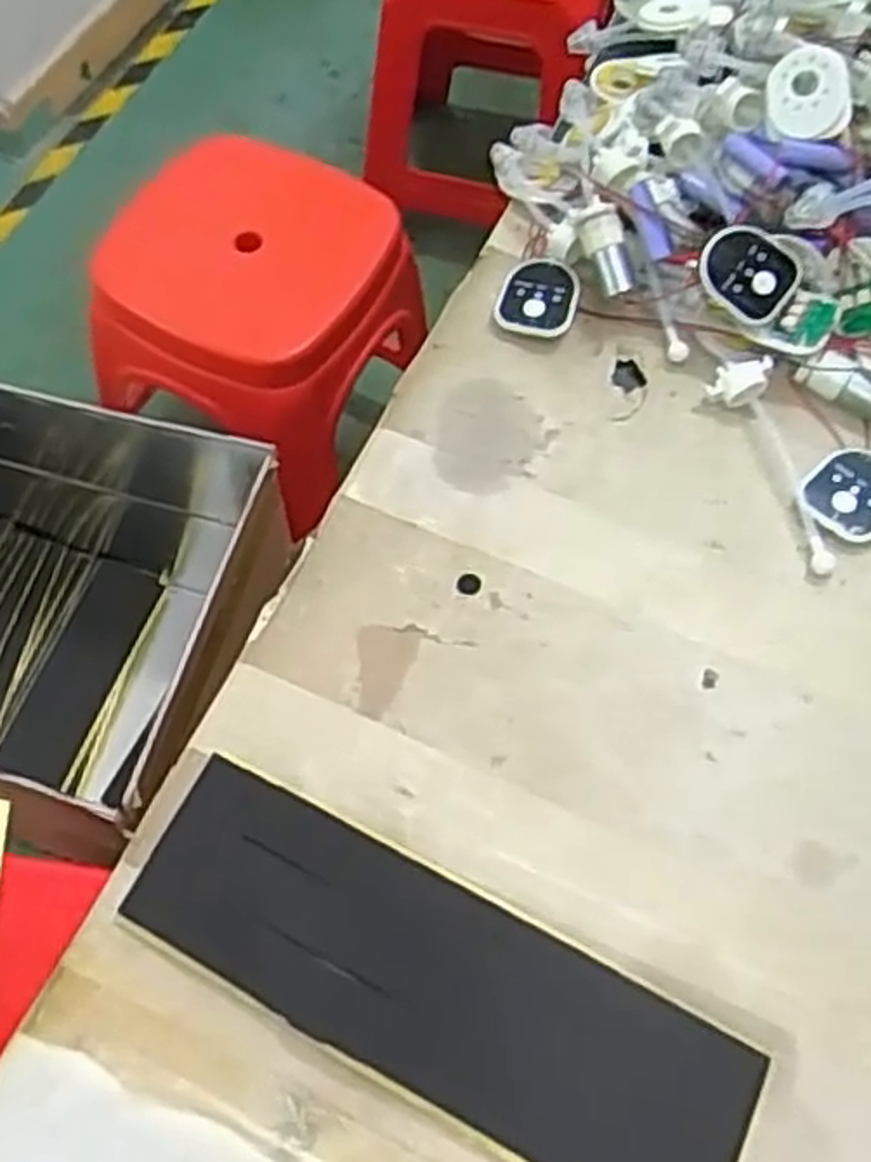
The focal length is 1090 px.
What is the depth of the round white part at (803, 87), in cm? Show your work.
Edge pixels: (808, 43), (808, 142)
Actual size ≈ 6.1 cm
Size in the image = 142 - 43 = 99 px
Depth = focal length * actual size / size in the image = 1090 * 6.1 / 99 = 67.2 cm
